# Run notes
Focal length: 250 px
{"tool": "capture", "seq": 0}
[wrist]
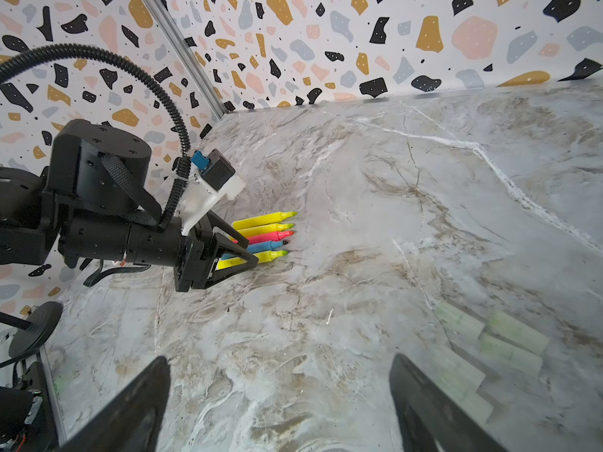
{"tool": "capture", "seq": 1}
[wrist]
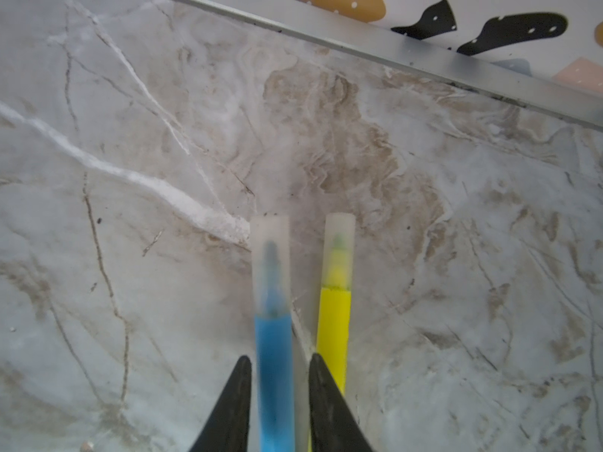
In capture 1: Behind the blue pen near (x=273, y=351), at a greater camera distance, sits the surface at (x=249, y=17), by 3.7 centimetres.
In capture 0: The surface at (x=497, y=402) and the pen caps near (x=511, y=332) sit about 5.3 centimetres from each other.
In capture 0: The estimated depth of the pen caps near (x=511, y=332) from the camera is 22.7 centimetres.
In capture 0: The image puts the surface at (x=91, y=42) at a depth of 56.7 centimetres.
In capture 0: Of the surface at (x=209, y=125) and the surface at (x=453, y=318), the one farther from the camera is the surface at (x=209, y=125).
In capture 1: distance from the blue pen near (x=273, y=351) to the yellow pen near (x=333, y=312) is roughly 3.3 centimetres
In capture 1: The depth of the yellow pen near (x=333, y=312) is 12.3 centimetres.
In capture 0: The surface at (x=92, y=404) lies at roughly 34.4 centimetres from the camera.
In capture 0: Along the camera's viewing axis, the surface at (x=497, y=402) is 21.0 centimetres out.
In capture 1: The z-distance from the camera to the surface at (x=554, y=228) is 17.2 centimetres.
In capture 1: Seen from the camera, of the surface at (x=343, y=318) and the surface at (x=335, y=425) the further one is the surface at (x=343, y=318).
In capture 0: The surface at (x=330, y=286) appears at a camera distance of 31.8 centimetres.
